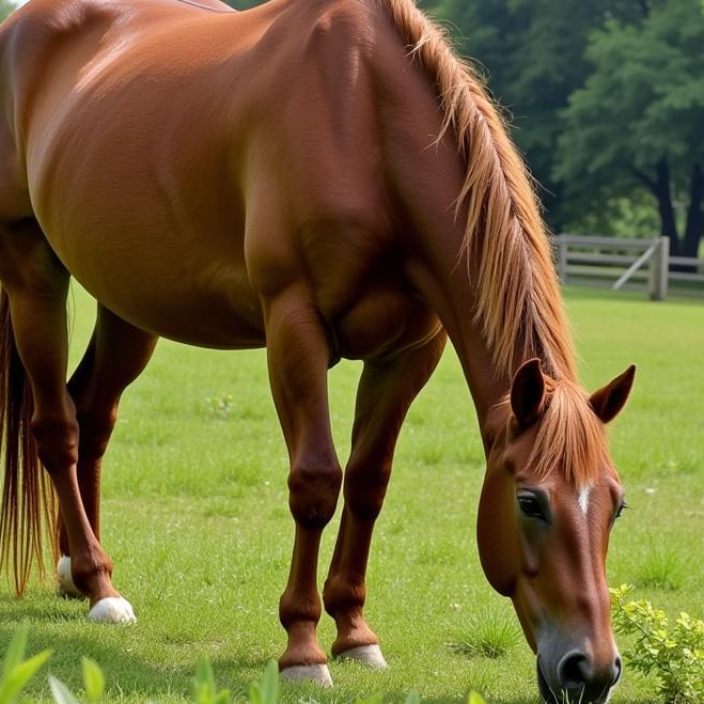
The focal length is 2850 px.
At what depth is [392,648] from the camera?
399 inches

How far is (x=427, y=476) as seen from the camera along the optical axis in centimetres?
1790

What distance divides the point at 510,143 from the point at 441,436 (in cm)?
1173

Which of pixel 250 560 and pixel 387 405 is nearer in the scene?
pixel 387 405

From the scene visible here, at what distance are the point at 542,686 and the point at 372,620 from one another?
3.03 meters

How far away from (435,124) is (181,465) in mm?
7782

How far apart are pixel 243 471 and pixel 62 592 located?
5.00 m

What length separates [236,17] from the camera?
1139 cm

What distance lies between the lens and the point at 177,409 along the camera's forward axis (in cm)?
2215

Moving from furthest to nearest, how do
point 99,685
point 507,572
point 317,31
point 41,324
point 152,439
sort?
point 152,439
point 41,324
point 317,31
point 507,572
point 99,685

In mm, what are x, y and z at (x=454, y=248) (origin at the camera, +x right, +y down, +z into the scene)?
(320, -323, 8889)

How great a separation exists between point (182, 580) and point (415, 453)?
7759 millimetres

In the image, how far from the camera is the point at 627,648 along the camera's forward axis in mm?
10176

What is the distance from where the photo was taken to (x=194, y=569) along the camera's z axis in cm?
1214

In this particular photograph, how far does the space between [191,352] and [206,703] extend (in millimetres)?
29760

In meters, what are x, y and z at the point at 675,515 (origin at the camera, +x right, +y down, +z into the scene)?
(1.83, 0.92, 16.10)

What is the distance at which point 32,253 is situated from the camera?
40.7ft

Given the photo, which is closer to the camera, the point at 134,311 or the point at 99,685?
the point at 99,685

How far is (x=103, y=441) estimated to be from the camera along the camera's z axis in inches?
495

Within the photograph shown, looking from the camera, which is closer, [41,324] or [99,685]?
[99,685]

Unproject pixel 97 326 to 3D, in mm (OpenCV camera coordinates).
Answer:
(-1157, -117, 12968)

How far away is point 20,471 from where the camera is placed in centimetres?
1204

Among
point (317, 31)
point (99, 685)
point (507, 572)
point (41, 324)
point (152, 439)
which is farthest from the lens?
point (152, 439)
